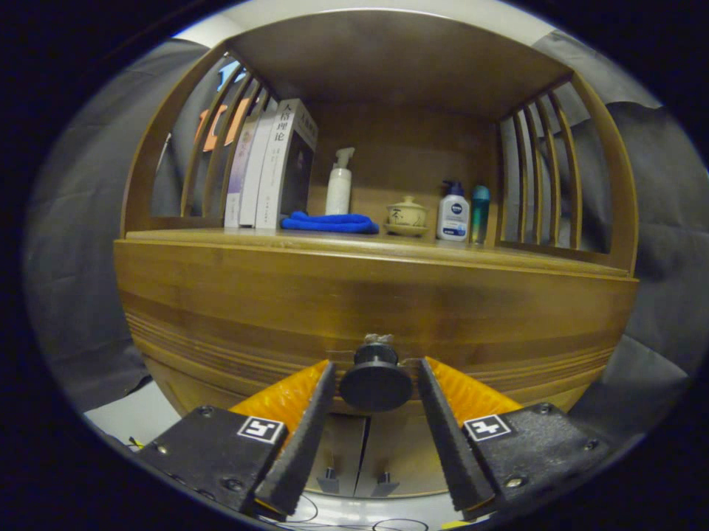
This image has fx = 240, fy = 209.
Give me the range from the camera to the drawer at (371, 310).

About 13.9 centimetres.

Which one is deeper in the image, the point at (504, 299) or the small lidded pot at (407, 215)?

The more distant is the small lidded pot at (407, 215).

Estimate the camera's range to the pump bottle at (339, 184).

That's 43.4 centimetres.

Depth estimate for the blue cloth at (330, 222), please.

The depth is 35.9 centimetres.

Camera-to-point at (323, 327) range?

Estimated at 14.4 centimetres.

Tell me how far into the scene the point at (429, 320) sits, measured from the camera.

Roughly 13.7 centimetres from the viewpoint.

